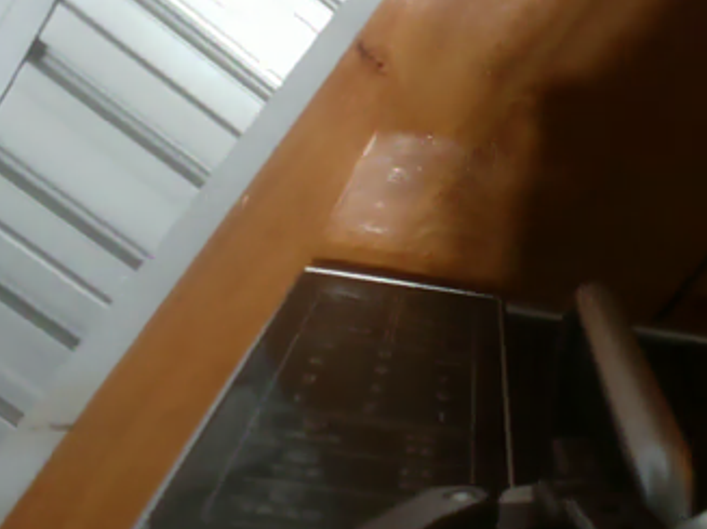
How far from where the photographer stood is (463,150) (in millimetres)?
384

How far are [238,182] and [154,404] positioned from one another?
0.342ft

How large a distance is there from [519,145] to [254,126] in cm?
10.5

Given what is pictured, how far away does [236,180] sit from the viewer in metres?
0.399

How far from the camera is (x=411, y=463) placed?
0.719ft

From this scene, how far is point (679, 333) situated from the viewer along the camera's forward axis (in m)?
0.395

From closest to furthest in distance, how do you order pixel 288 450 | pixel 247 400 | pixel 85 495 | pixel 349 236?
pixel 288 450 → pixel 247 400 → pixel 349 236 → pixel 85 495

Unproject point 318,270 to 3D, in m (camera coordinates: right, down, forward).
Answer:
(-0.013, 0.002, 0.372)

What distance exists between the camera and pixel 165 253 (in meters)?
0.411

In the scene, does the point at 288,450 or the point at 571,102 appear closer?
the point at 288,450

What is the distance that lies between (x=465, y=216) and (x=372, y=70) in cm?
6.9

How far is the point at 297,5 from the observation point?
0.377 metres

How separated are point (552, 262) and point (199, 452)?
21.9 centimetres

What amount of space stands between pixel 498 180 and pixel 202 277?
12.8cm

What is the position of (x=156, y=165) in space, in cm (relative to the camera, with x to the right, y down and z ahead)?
(-7.7, -4.0, 40.1)

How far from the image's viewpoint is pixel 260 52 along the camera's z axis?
0.384 meters

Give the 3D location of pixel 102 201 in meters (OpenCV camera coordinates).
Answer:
(-0.099, -0.025, 0.408)

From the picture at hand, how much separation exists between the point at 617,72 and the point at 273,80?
0.134 metres

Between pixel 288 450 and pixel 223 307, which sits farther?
pixel 223 307

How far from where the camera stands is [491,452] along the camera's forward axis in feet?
0.753

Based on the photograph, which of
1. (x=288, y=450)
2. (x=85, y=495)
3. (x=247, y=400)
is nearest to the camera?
(x=288, y=450)

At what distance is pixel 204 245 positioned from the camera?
0.408 m
